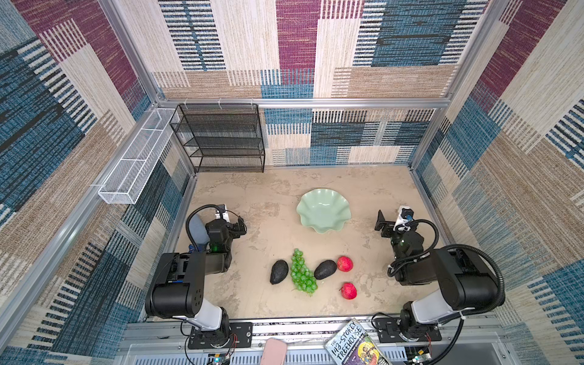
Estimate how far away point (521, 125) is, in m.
0.669
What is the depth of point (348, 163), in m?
1.274
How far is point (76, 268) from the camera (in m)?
0.602
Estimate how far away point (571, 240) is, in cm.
55.5
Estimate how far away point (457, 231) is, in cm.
95.3
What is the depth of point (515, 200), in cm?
69.3
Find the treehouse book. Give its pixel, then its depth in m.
(352, 345), 0.709 m
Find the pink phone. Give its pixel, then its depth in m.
(275, 351), 0.701 m
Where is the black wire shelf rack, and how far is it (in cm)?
(217, 137), 112.5 cm
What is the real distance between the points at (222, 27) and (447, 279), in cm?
95.1
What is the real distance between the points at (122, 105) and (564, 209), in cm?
130.5
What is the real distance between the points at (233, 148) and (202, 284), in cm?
79.7
